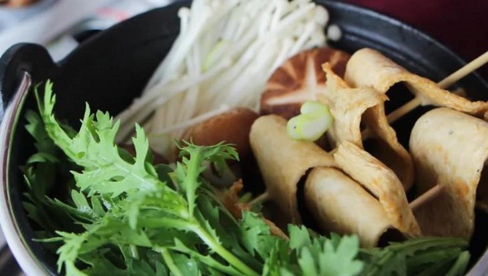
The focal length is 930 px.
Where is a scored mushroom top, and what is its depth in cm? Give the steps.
Position in the image: (300, 81)
Edges: (260, 112), (341, 51)
Apparent span = √((341 − 260)² + (112 − 51)²) = 101 px
Actual span ≈ 5.3 cm
Distance = focal length × actual span / apparent span = 930 × 5.3 / 101 = 48.8 cm
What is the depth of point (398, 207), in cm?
37.0
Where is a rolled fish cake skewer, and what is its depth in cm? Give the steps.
Position in the image: (311, 158)
Edges: (250, 140), (418, 234)
Apparent span = √((418 − 250)² + (234 − 140)²) = 193 px
Actual span ≈ 8.5 cm
Distance = focal length × actual span / apparent span = 930 × 8.5 / 193 = 41.0 cm
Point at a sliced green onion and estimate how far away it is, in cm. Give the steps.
Position in the image: (310, 121)
Edges: (290, 136), (328, 108)
Apparent span = √((328 − 290)² + (136 − 108)²) = 47 px
Actual span ≈ 2.2 cm
Distance = focal length × actual span / apparent span = 930 × 2.2 / 47 = 43.5 cm
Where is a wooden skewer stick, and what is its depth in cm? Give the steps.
Position in the image: (426, 196)
Edges: (410, 207), (443, 185)
Apparent span = √((443 − 410)² + (207 − 185)²) = 40 px
Actual span ≈ 1.7 cm
Distance = focal length × actual span / apparent span = 930 × 1.7 / 40 = 39.5 cm
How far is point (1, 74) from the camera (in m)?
0.423
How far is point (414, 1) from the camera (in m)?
0.569
